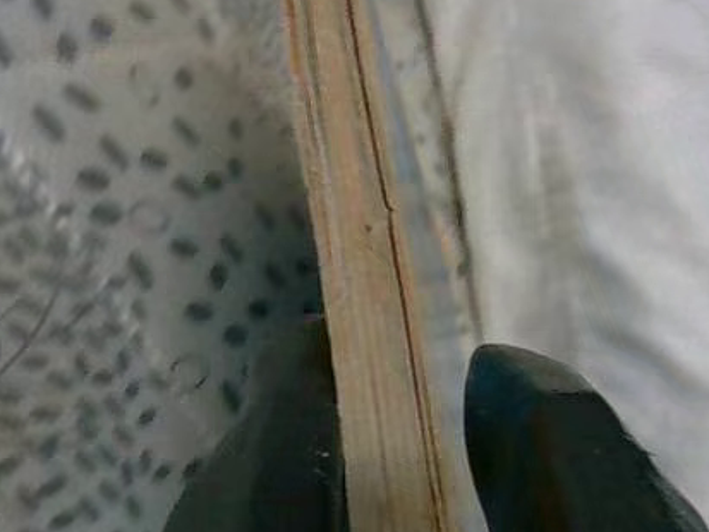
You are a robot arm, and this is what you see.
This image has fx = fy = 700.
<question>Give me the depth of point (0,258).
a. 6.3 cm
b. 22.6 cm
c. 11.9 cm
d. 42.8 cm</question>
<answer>c</answer>
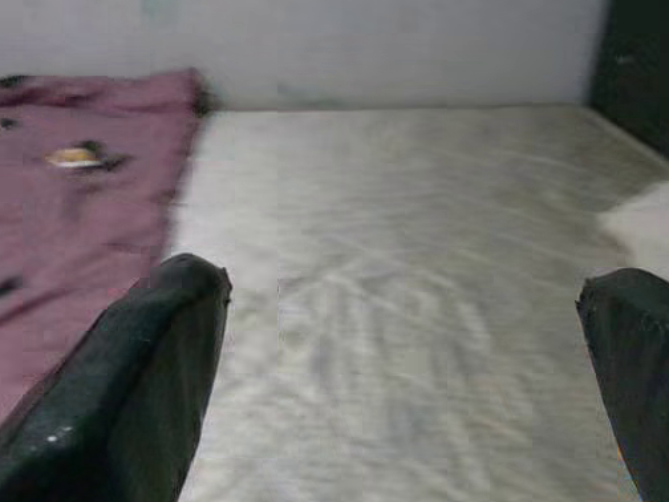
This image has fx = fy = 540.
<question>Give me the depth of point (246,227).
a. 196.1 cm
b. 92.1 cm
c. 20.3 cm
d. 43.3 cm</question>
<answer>b</answer>
